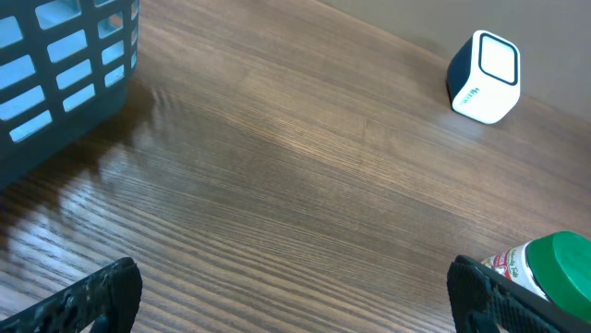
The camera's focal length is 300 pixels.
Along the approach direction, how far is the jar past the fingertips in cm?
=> 9.3 cm.
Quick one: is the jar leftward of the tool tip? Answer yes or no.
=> No.
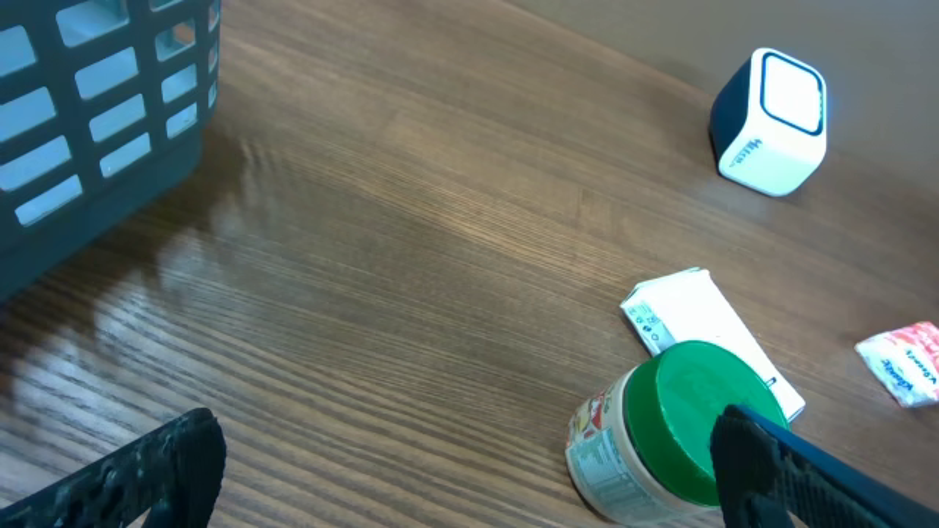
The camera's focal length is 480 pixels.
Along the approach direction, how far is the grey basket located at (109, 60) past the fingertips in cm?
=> 11.9 cm.
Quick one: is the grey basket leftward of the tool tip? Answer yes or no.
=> Yes.
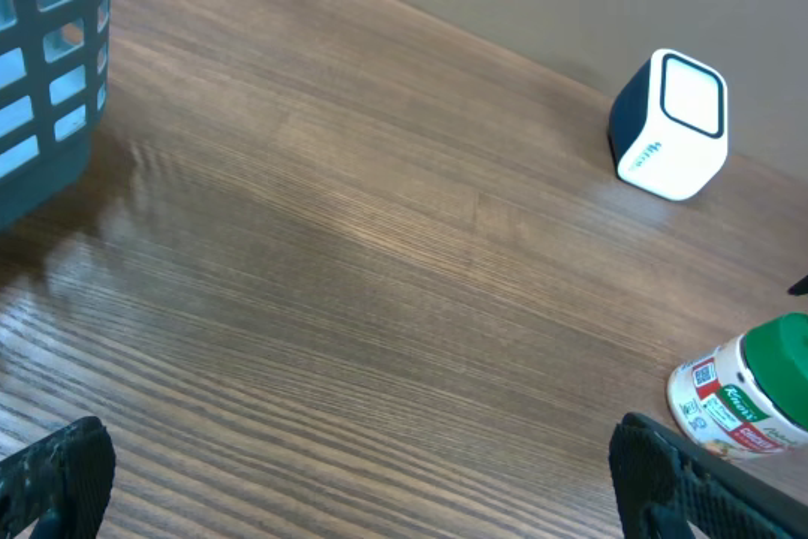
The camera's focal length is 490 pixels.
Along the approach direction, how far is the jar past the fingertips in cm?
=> 14.0 cm.
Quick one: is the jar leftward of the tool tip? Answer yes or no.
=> No.
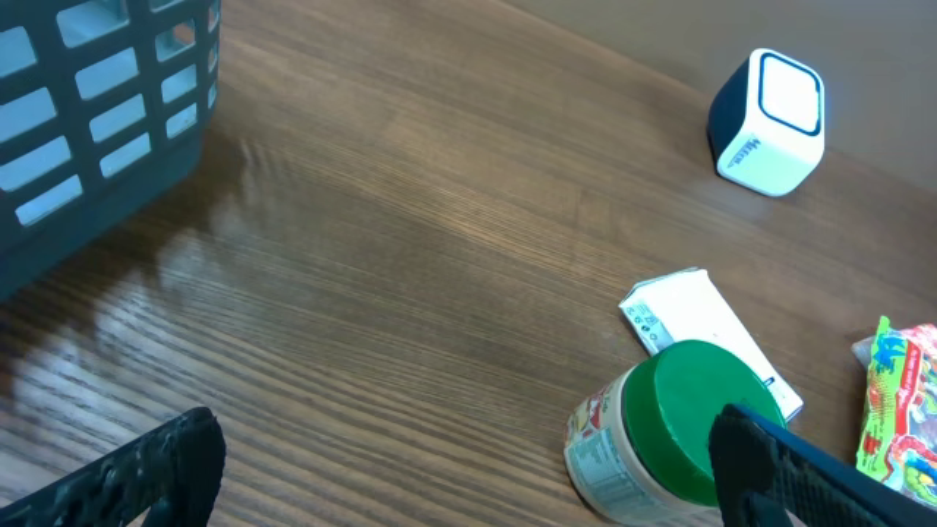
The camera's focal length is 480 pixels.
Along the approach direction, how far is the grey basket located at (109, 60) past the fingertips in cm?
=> 12.3 cm.
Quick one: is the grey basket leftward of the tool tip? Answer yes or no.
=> Yes.
